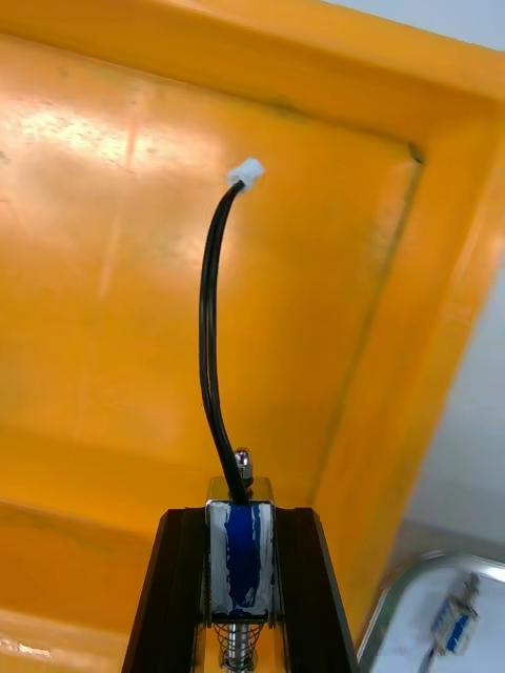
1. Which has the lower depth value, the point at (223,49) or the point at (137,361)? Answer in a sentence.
Depth-wise, of the point at (223,49) and the point at (137,361), the nearer is the point at (223,49).
